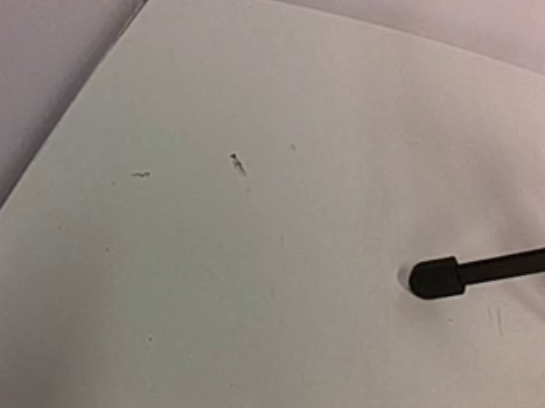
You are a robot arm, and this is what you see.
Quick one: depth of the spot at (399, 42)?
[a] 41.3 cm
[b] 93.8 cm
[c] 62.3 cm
[a]
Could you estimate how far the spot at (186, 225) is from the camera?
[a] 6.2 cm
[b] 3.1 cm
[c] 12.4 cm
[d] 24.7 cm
[d]
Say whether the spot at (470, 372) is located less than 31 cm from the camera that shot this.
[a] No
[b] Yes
[b]
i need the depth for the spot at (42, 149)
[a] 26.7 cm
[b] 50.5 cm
[a]
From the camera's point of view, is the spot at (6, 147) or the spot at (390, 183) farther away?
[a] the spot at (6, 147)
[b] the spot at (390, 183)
[b]
